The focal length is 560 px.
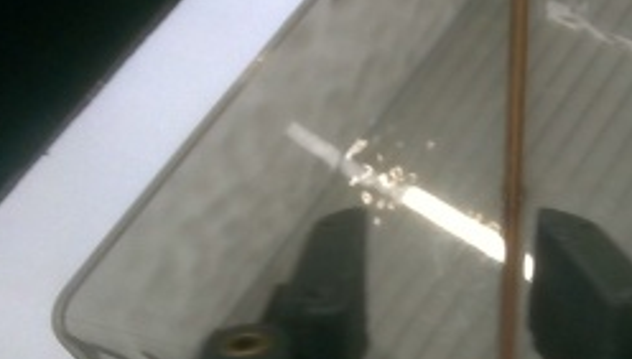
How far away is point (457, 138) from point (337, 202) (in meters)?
0.058

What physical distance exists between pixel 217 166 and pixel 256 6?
151 millimetres

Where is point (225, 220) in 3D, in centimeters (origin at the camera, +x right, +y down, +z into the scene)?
(-3.3, 1.6, 21.6)

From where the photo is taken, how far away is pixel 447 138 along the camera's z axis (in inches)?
9.22

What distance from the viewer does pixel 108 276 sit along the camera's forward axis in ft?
0.612

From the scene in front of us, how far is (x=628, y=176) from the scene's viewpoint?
0.642ft

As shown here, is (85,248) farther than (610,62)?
Yes

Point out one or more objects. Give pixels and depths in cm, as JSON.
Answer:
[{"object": "thin brown wooden chopstick", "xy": [513, 100], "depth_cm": 22.9}]

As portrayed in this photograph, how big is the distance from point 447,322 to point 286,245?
0.079 meters

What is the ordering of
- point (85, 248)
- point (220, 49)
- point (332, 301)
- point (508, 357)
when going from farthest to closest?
point (220, 49), point (85, 248), point (508, 357), point (332, 301)

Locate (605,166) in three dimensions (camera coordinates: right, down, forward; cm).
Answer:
(11.2, -0.5, 20.1)

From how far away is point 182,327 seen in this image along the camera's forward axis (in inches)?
8.77

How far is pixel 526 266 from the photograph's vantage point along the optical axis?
0.199m

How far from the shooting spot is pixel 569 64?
0.740ft

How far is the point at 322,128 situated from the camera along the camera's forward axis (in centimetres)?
23.2

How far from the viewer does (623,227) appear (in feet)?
0.618

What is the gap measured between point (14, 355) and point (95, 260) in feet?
0.438

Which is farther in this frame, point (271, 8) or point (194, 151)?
point (271, 8)
